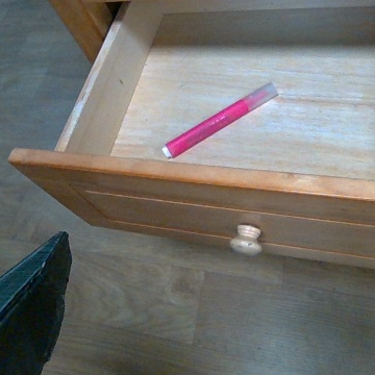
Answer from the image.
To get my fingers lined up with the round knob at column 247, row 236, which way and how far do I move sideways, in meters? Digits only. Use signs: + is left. -0.028
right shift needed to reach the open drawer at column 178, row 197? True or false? False.
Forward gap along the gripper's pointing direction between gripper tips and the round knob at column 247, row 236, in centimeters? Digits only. 16.3
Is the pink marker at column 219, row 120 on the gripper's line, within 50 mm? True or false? False.
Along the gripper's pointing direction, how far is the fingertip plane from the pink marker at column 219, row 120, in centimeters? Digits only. 29.1
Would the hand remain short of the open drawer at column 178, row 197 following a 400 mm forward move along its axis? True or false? False.
